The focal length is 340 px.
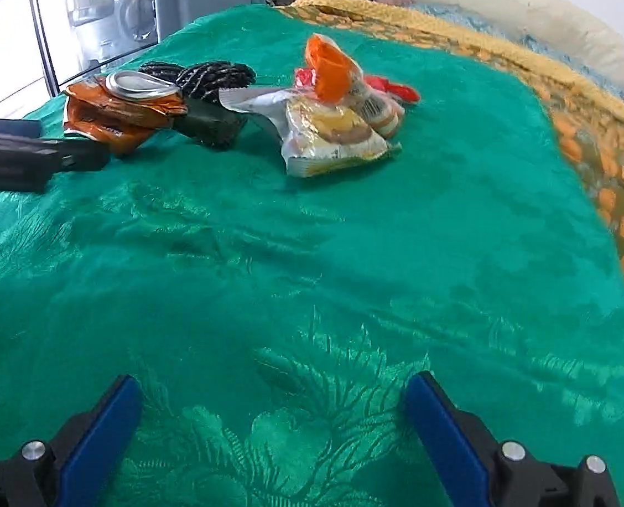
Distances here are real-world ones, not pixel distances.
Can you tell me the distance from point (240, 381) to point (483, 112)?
40.0cm

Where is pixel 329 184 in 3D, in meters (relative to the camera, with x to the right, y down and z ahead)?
(0.011, -0.041, 0.200)

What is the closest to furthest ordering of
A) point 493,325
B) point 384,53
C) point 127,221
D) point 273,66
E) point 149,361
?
point 149,361
point 493,325
point 127,221
point 273,66
point 384,53

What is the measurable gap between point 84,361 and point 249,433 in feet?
0.233

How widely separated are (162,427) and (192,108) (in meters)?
0.204

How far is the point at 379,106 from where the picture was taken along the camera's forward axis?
23.3 cm

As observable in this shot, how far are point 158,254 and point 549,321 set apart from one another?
19.6 cm

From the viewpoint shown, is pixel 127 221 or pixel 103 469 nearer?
pixel 103 469

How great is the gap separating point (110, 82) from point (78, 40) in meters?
2.939

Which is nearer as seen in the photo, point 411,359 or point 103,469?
point 103,469

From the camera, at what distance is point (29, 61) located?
1.719 meters

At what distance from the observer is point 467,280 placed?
0.507 ft

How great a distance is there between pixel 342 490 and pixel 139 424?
7.1 cm

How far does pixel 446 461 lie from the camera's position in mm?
77

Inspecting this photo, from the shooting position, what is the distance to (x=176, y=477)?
83 mm

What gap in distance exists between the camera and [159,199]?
0.588 ft

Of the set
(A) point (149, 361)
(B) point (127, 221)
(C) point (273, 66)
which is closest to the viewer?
(A) point (149, 361)

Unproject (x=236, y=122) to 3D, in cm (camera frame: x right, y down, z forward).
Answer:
(-5.4, -9.9, 23.8)

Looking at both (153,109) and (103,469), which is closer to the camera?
(103,469)

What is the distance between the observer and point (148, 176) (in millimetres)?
198

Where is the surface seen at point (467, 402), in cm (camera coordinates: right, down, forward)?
(6.0, 5.3, 11.0)

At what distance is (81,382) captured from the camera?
3.91 inches

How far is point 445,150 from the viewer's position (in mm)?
256
